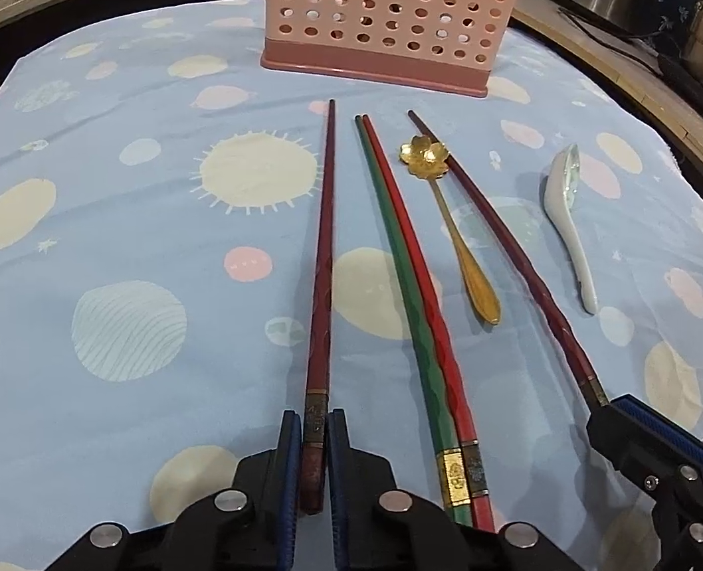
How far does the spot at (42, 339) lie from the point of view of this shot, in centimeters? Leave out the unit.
12.9
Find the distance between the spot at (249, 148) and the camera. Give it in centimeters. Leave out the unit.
21.1
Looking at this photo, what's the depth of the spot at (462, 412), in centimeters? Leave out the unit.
13.7
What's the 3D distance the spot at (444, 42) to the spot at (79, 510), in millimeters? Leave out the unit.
347
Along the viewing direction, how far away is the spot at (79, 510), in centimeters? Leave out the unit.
9.7
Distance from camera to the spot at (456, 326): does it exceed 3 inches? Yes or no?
Yes
